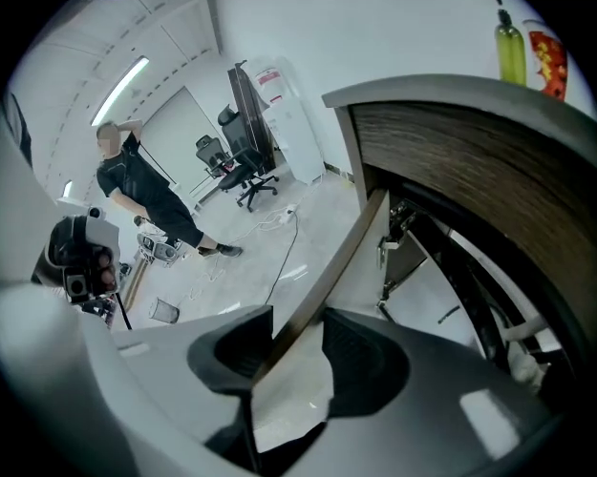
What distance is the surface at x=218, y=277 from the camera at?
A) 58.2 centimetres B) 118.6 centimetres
B
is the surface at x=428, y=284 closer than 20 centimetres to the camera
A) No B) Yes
A
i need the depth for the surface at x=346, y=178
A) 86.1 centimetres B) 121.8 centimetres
B
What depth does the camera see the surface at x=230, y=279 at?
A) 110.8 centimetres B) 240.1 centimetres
A
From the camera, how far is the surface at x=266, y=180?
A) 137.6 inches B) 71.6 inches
B
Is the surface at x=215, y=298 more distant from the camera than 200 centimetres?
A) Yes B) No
B
